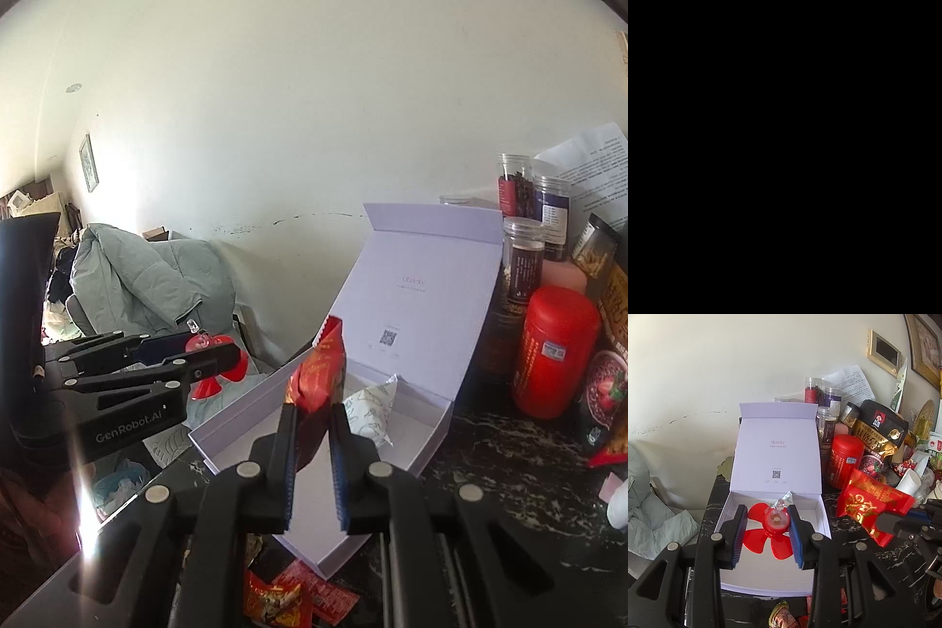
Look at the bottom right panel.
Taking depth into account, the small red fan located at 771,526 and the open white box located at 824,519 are 9 inches apart.
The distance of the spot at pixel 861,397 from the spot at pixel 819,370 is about 8 inches.
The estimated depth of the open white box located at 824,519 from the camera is 12 inches.
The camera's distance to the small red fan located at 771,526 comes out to 4 inches.
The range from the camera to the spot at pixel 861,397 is 19 inches.
